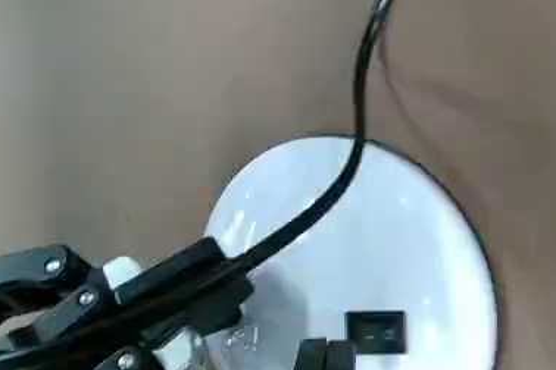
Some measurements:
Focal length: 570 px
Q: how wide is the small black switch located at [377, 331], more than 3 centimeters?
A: no
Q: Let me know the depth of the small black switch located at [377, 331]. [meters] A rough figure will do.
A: about 0.21 meters
